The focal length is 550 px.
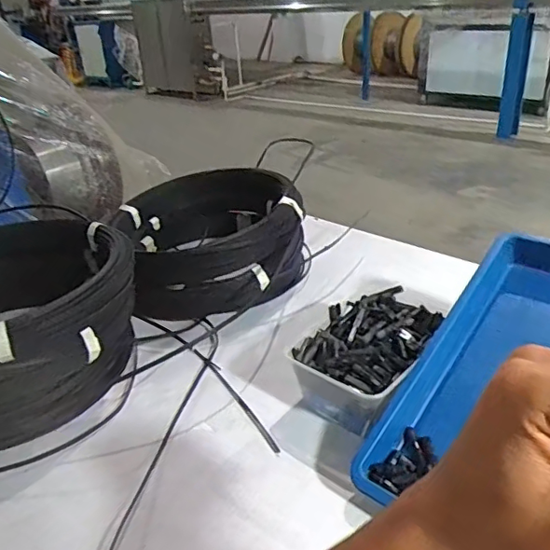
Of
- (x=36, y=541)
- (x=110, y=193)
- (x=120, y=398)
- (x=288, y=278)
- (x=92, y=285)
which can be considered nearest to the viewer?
(x=36, y=541)

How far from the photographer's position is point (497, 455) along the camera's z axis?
204 mm

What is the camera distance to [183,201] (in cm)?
90.5

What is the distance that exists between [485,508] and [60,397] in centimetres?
47.9

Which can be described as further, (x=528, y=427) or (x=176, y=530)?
(x=176, y=530)

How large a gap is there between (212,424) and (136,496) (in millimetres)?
113

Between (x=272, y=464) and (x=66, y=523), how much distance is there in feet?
0.61

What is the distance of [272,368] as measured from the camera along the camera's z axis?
2.133 ft

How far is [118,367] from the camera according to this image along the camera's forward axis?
0.64 meters

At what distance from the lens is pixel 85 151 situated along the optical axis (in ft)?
4.96

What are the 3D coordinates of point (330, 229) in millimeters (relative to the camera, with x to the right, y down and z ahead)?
(101, -82, 994)

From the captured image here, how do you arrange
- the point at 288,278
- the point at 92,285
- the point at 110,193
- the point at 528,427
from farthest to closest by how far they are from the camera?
the point at 110,193
the point at 288,278
the point at 92,285
the point at 528,427

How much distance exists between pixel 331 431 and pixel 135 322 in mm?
280

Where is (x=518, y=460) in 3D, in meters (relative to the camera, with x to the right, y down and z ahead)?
(0.089, 0.067, 0.199)

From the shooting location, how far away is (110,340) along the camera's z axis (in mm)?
592

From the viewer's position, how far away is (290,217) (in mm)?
743

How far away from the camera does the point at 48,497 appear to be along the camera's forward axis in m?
0.49

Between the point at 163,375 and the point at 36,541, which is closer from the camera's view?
the point at 36,541

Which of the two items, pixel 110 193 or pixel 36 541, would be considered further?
pixel 110 193

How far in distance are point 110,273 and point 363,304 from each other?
0.28 meters

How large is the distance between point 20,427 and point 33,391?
0.148ft

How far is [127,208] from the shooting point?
33.44 inches

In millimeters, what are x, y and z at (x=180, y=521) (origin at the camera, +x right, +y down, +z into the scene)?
(-81, 212, 469)
